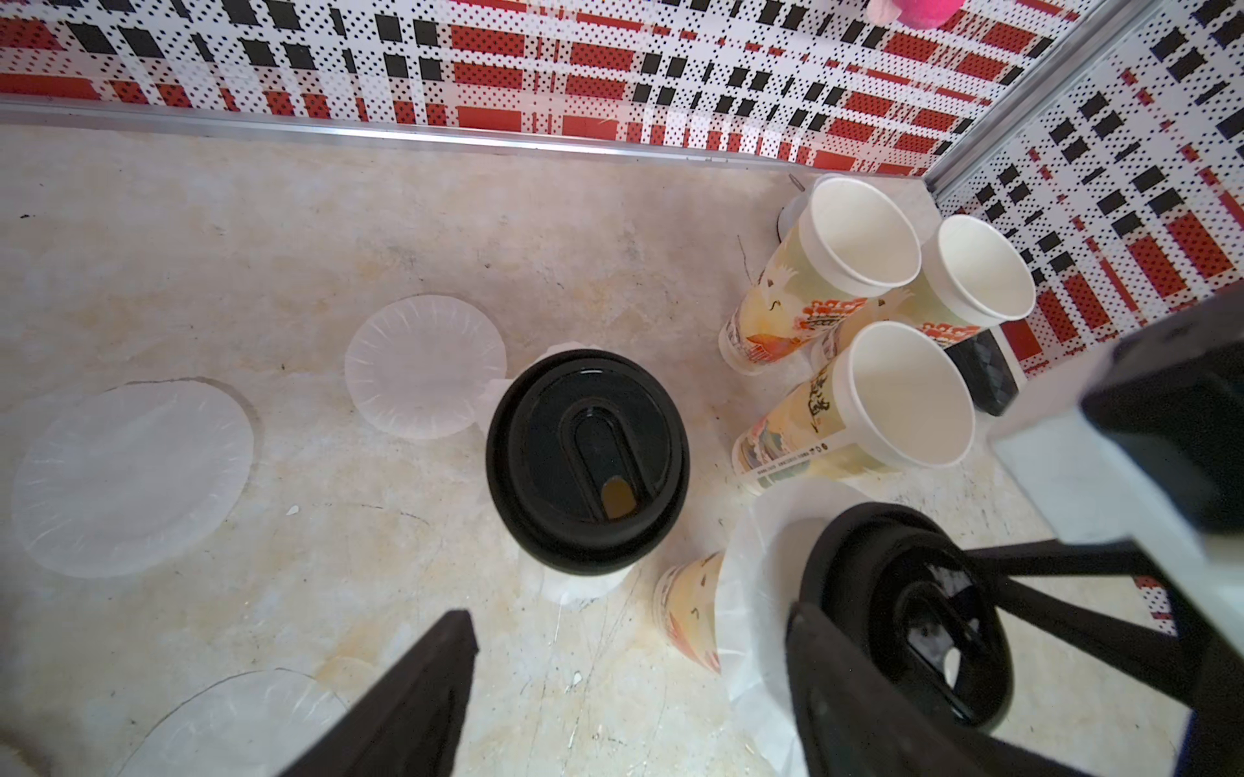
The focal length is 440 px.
If the cup and the black lid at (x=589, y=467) exchange spots in this image, where does the cup sit relative to the black lid, right or left? Format: JSON
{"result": "left"}
Scanning the photo from left to right, which object comes up first: the black lid or the cup? Format: JSON
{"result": "the black lid"}
Which of the black lid or the cup has the larger y coordinate if y increases downward in the image? Format: JSON
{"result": "the black lid"}
If someone wrongly assumed the cup and the black lid were equally far from the camera, would they overestimate or underestimate how big the cup is compared with the black lid? Format: JSON
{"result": "underestimate"}
To slide the round paper at (x=425, y=354) away from the centre of the photo, which side of it should I push, left or right? Format: JSON
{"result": "right"}
